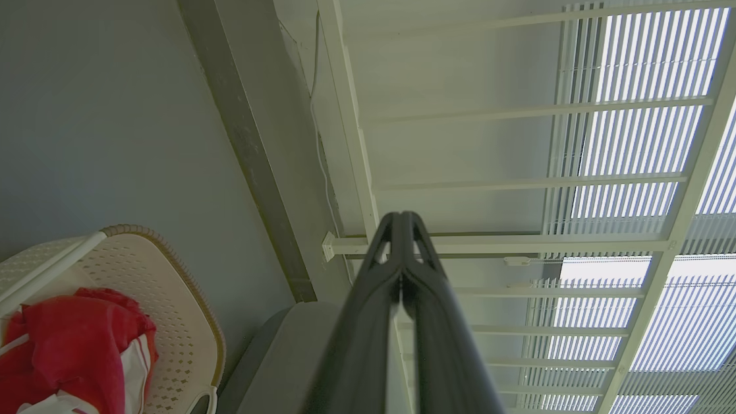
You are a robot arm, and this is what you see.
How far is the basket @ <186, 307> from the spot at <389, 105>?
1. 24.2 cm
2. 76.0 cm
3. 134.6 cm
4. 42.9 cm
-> 2.
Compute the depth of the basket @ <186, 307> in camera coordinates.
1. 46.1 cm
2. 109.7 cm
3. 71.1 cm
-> 1.
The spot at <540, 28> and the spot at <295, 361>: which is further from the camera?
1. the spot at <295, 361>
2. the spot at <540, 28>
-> 2.
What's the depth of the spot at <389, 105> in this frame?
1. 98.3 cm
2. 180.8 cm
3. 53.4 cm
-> 1.
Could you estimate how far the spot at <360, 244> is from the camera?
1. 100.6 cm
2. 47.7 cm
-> 1.
